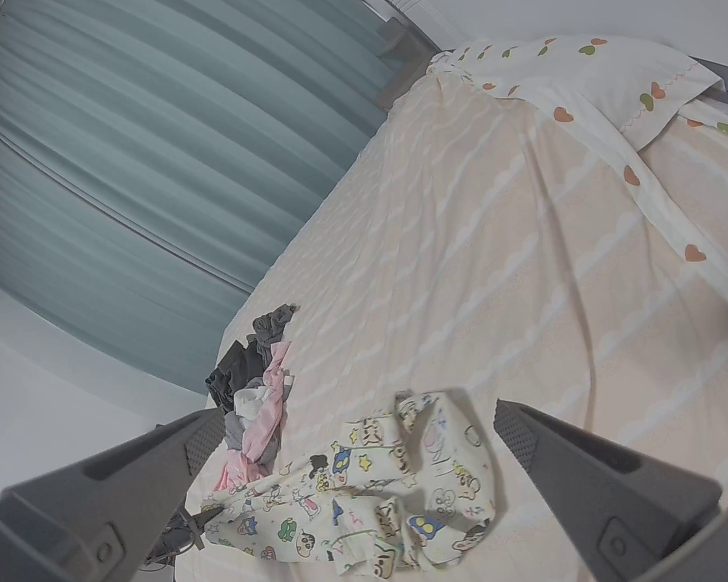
Please identify which of the point at x=155, y=302 and the point at x=257, y=296 is nearest the camera.
(A) the point at x=155, y=302
(B) the point at x=257, y=296
B

So how much further back is the point at x=203, y=192 than the point at x=171, y=43, then?
(A) 0.3 meters
(B) 0.5 meters
B

quick q: the point at x=510, y=204 under 0.2 meters from the cam?
(A) Yes
(B) No
B

